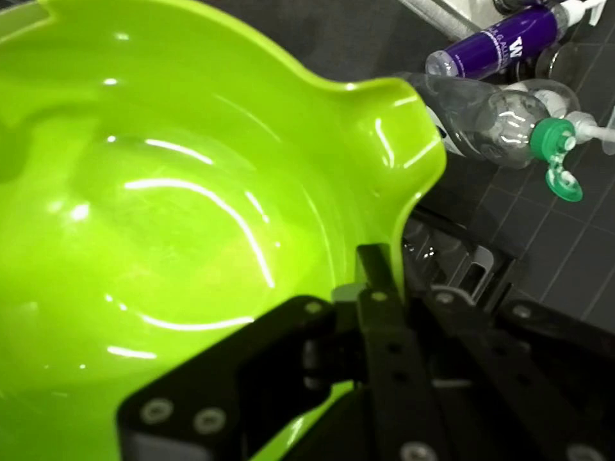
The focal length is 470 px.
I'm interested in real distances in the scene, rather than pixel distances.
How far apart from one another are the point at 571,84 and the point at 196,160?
50.7cm

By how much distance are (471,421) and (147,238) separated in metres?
0.168

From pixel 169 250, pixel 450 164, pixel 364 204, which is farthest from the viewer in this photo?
pixel 450 164

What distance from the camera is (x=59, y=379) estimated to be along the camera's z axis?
0.200m

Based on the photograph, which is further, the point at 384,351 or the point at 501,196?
the point at 501,196

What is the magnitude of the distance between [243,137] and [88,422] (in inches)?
5.42

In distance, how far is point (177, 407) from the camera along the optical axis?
8.5 cm

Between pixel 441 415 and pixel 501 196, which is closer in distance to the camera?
pixel 441 415

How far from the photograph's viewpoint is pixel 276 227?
21.9 cm

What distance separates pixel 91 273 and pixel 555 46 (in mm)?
531

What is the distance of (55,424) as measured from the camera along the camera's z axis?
193mm

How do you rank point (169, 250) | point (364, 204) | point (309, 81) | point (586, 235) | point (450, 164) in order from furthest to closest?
1. point (450, 164)
2. point (586, 235)
3. point (169, 250)
4. point (364, 204)
5. point (309, 81)

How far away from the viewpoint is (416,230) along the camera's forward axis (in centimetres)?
47.8

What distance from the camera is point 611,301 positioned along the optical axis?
455 millimetres

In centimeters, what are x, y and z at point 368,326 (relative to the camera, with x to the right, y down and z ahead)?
(1.4, 2.2, 10.6)

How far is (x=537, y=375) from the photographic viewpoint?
0.299ft

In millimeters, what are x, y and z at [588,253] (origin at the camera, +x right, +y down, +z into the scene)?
(288, 23, 485)

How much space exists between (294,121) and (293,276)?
0.072 meters

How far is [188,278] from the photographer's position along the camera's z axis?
219 mm

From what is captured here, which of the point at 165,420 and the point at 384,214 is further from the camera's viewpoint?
the point at 384,214

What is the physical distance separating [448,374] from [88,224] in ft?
0.553

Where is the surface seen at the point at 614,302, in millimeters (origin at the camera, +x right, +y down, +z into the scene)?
(294, 69, 453)

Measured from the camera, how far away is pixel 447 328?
0.369 ft
